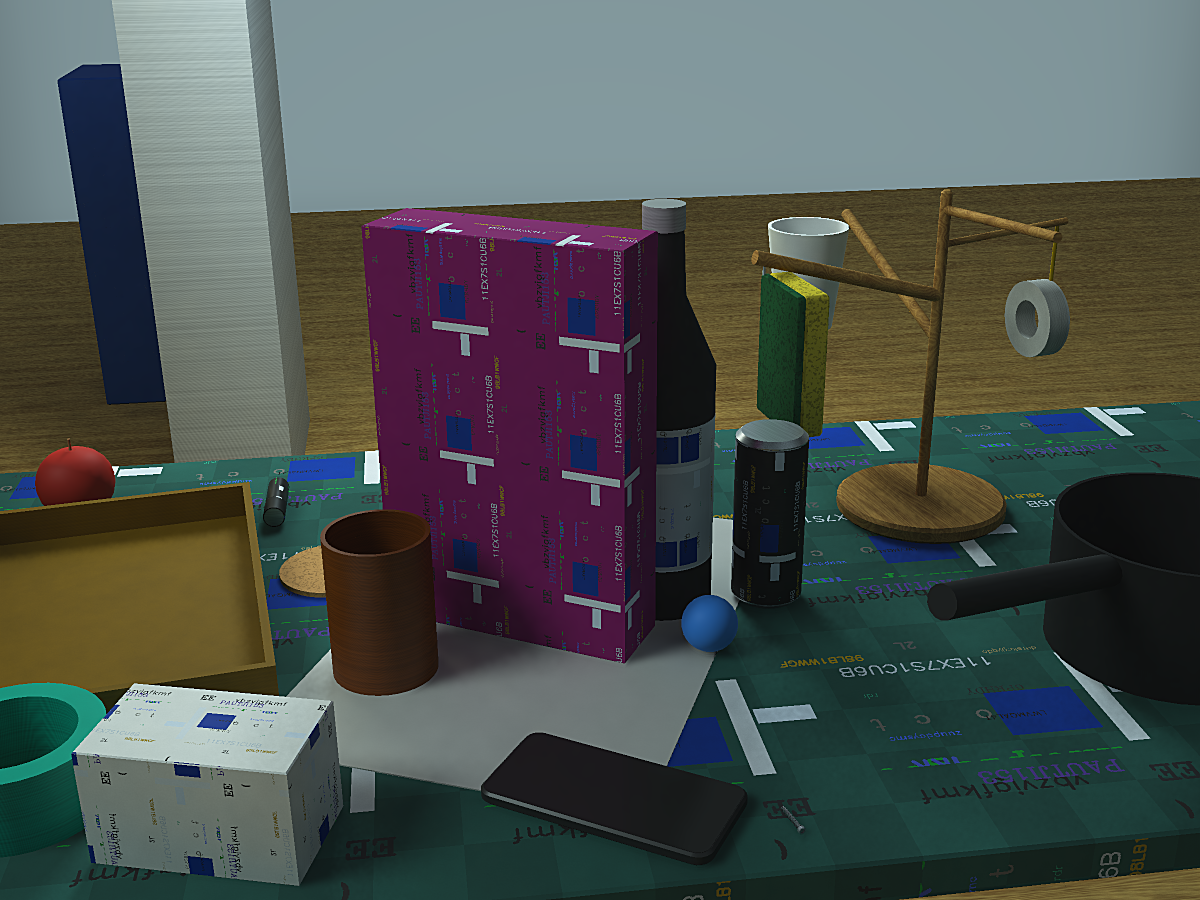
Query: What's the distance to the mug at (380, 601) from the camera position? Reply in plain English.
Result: Close to 90.4 centimetres.
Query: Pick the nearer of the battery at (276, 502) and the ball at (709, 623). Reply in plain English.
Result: The ball is the nearer one.
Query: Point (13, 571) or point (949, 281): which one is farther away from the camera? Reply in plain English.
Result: point (949, 281)
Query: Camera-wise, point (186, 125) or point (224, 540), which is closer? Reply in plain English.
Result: It's point (224, 540).
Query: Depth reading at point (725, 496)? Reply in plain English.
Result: Around 122.8 centimetres.
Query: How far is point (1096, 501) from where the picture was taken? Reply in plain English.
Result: 102.8 centimetres, roughly.
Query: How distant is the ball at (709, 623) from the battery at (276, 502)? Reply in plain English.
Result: Close to 42.3 centimetres.
